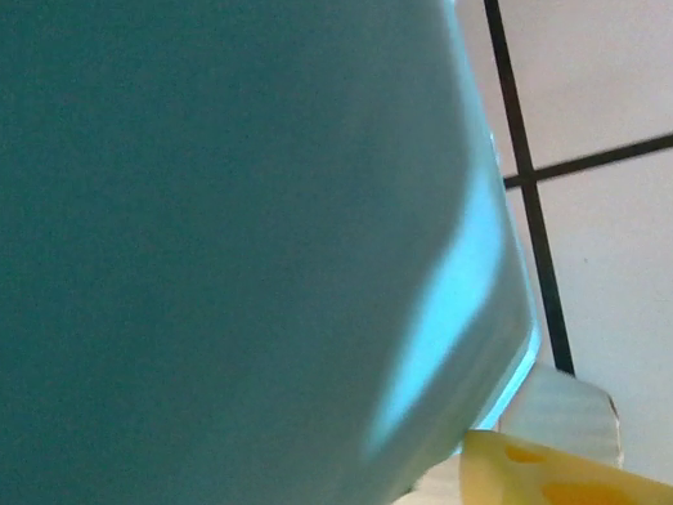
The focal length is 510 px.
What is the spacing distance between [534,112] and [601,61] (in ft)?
0.067

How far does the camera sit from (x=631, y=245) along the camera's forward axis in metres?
0.117

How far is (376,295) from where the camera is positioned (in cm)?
11.6

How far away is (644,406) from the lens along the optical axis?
0.107 metres

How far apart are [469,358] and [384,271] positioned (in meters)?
0.030

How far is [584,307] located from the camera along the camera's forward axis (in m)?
0.118

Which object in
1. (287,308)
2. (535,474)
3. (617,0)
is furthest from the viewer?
(617,0)

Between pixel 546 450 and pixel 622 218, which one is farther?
pixel 622 218

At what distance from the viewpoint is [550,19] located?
0.467 ft

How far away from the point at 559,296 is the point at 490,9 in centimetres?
8.9

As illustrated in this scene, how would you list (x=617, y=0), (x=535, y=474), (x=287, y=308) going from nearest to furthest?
(x=535, y=474)
(x=287, y=308)
(x=617, y=0)

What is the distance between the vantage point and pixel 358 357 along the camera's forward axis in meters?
0.114

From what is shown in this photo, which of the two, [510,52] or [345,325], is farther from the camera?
[510,52]

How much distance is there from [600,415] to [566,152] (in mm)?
65

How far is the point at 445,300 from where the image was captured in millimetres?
118

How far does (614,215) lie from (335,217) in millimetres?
67

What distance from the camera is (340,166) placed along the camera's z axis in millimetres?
120

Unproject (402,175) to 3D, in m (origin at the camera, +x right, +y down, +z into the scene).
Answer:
(0.016, -0.018, 0.123)

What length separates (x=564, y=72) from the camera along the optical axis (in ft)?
0.447

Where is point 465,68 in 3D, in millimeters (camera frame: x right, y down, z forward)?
(38, -54, 150)

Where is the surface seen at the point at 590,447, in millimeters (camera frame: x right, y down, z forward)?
(56, 43, 109)

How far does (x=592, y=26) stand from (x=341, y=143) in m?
0.077
